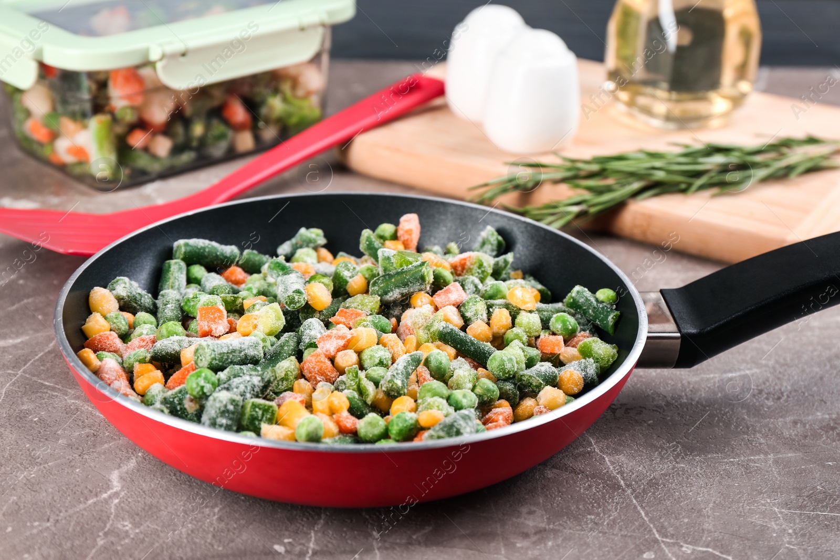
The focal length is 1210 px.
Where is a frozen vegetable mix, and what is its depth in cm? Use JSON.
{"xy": [351, 340], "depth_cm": 48.3}
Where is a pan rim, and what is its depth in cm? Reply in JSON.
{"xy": [351, 447], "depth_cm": 40.8}
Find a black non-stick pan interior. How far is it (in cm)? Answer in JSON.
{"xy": [344, 235], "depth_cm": 60.1}
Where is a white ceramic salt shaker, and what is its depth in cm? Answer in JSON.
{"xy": [533, 94], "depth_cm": 69.7}
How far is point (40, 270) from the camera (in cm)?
62.6
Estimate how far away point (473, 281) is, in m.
0.54
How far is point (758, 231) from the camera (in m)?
0.63
